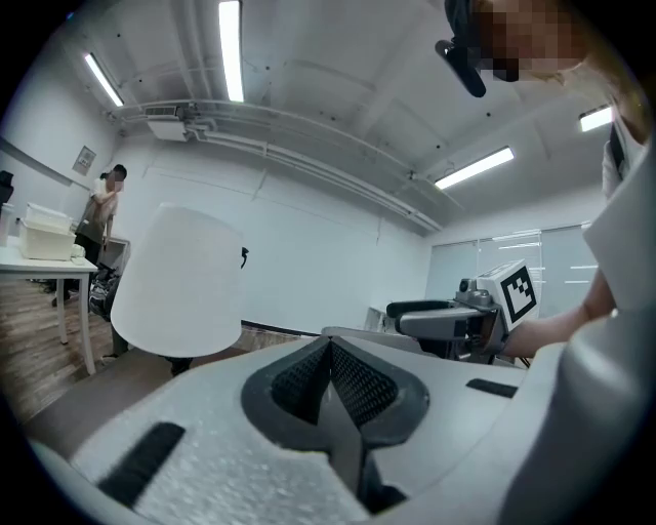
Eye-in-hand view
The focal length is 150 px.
Say the depth of point (300, 274). [feet]
Answer:
8.4 ft
Along the viewing direction, how far away is point (206, 140)? [feet]
Answer:
5.8 ft
Could you check if point (327, 292) is closer to the camera than 20 ft? True or false?
Answer:
true
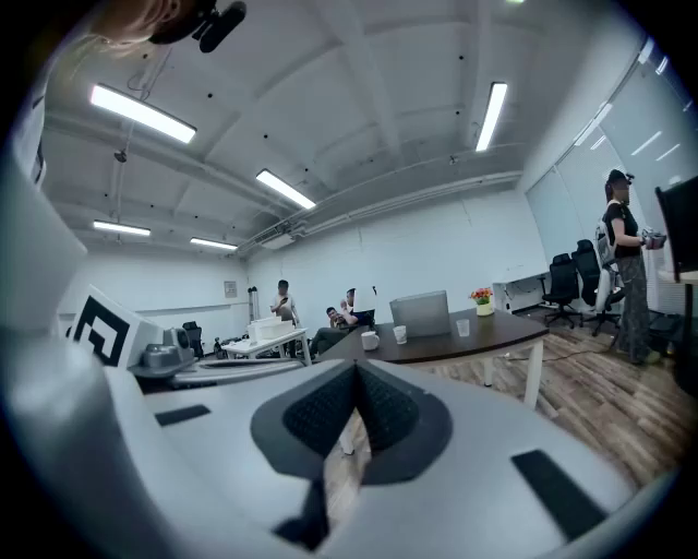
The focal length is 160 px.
Say the depth of point (247, 222). [feet]
Answer:
12.2 ft
Along the viewing direction, how far away is point (376, 194)? [feet]
Answer:
11.5 ft
Could you check if point (382, 285) is closer to the camera than 25 ft? True or false?
Answer:
true
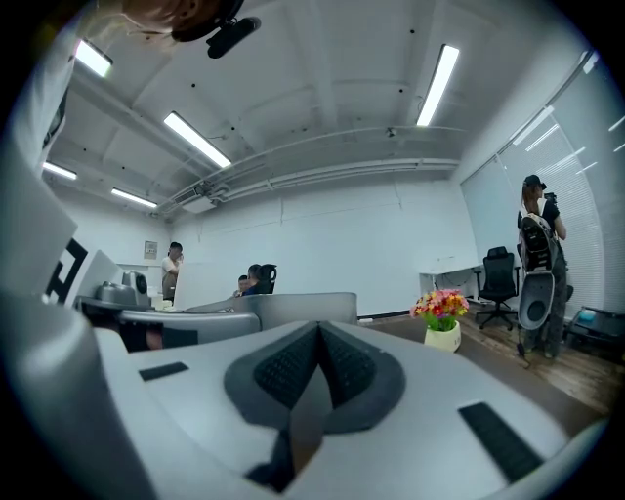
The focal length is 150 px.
Say the depth of point (195, 168). [feet]
Answer:
7.8 ft
Along the viewing direction, how far away is point (373, 184)? [feet]
Answer:
9.1 ft
Could you check if point (237, 204) is closer to the camera than 5.6 ft? True or false?
Answer:
false
